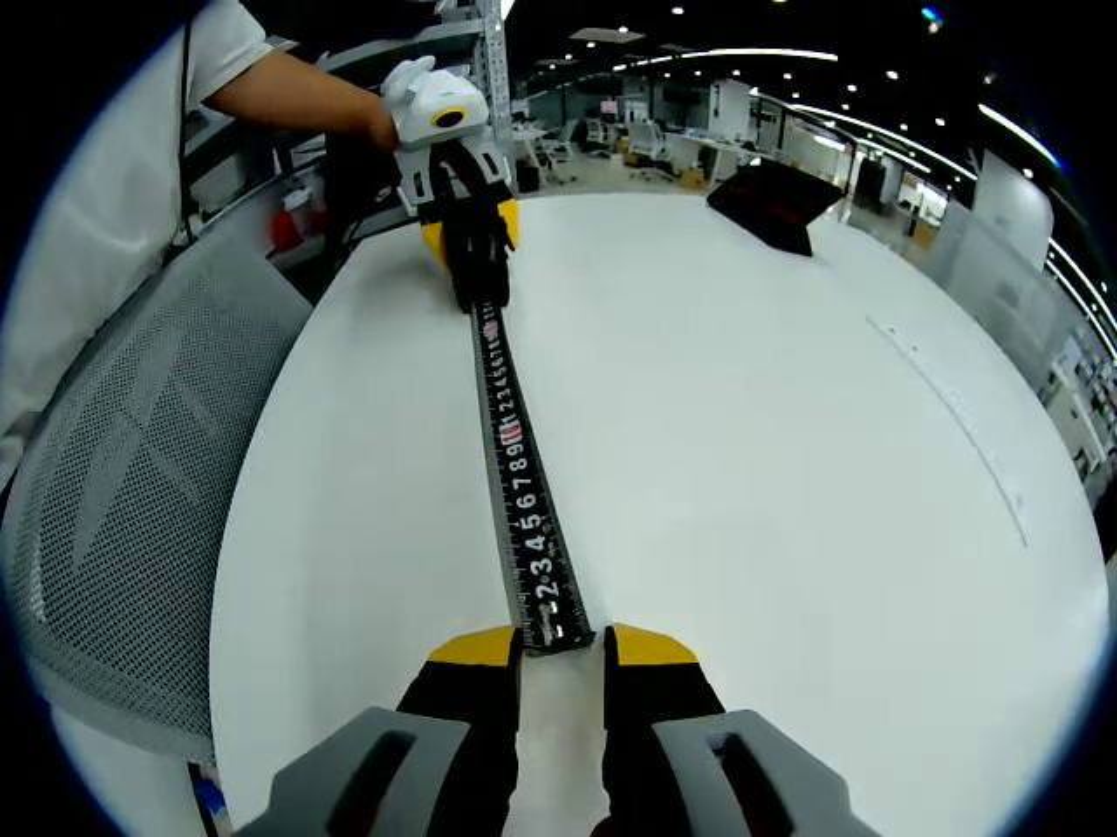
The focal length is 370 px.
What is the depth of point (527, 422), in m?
0.186
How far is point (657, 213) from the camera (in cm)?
44.7
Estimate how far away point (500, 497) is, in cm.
16.3
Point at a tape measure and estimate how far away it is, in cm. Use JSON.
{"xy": [529, 536], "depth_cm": 14.6}
